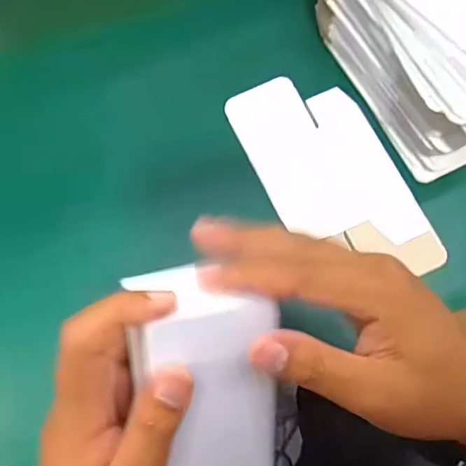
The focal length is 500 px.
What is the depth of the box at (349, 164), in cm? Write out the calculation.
Endpoints: (226, 102), (446, 262)
Real size ≈ 21.8 cm
Apparent size = √((446 − 226)² + (262 − 102)²) = 272 px
Depth = focal length × real size / apparent size = 500 × 21.8 / 272 = 40.1 cm
